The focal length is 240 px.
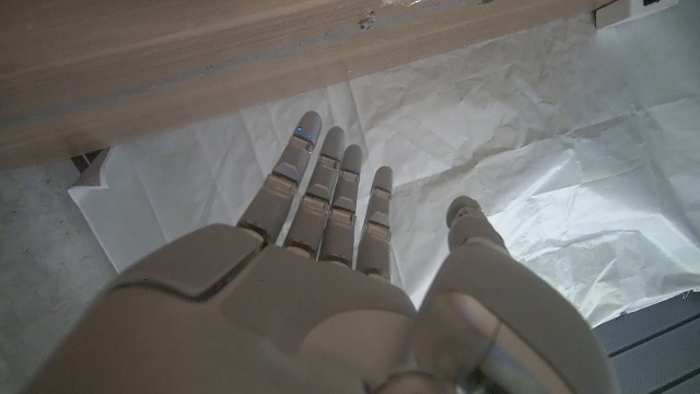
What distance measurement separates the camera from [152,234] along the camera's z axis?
55.0 centimetres

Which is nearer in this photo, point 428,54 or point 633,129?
point 428,54

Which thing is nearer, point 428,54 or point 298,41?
point 298,41

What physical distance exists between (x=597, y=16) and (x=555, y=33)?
0.12m

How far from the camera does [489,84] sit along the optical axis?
1.869 ft

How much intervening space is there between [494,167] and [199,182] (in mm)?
679

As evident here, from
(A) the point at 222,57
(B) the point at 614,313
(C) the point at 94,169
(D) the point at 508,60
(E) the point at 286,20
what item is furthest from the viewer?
(B) the point at 614,313

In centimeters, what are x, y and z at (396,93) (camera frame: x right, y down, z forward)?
(9.6, -23.6, 55.4)

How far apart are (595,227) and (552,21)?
19.80 inches

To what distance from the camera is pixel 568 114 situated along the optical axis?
58.9cm

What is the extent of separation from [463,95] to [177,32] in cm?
55.1

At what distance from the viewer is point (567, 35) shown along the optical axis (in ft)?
1.99

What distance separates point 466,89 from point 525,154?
19.9 cm

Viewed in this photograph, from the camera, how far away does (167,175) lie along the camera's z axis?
53.1cm

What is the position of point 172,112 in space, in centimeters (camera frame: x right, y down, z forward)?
(-29.4, -13.9, 39.2)

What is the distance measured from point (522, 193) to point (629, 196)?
12.38 inches

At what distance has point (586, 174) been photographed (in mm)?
601

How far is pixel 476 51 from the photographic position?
567mm

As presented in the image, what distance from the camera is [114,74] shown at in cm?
23.0

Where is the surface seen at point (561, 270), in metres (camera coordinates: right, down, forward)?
(0.585, 0.170, 0.685)

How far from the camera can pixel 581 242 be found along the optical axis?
67.6 centimetres

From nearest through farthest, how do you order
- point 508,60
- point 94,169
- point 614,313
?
1. point 94,169
2. point 508,60
3. point 614,313

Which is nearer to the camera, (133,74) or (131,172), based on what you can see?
(133,74)
